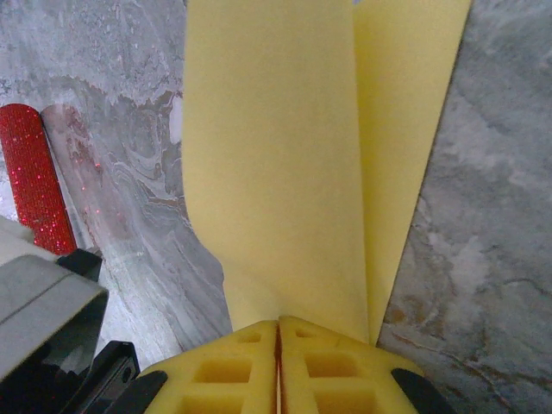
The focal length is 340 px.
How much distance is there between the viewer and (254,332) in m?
0.081

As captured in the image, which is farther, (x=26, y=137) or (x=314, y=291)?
(x=26, y=137)

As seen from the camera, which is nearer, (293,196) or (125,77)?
(293,196)

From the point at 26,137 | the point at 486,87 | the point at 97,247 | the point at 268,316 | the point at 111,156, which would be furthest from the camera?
the point at 26,137

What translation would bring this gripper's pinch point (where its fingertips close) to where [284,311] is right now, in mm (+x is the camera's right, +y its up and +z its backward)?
(1, 6, -1)

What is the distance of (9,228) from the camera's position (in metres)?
0.101

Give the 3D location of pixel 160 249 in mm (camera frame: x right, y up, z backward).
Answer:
(-57, -21, -166)

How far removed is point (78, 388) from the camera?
116 millimetres

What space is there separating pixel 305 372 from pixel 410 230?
0.033 meters

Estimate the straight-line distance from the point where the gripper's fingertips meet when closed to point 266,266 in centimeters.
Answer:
1.9

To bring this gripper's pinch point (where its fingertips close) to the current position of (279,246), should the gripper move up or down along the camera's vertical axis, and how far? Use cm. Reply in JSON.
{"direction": "up", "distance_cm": 2.5}

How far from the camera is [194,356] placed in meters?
0.069

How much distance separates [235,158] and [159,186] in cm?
6.9

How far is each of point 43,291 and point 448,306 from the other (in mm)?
86

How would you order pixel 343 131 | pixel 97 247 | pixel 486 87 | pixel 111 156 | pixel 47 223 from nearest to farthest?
pixel 486 87
pixel 343 131
pixel 111 156
pixel 97 247
pixel 47 223

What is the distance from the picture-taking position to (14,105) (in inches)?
13.70

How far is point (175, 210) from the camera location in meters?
0.143

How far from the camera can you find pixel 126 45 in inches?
5.93

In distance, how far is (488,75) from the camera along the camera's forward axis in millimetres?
49

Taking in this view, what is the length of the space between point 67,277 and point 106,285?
22.1 cm

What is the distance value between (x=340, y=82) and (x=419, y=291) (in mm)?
44

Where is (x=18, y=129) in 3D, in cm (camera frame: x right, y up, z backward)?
(-26.0, 7.8, -33.5)

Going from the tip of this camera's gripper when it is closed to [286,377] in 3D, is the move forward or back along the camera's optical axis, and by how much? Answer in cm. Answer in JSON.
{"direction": "back", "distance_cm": 3.1}

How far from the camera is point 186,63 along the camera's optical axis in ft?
0.343

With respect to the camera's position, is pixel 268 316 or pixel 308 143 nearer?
pixel 308 143

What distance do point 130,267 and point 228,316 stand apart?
0.377ft

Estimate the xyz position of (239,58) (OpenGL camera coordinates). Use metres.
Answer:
(-0.010, 0.039, -0.087)
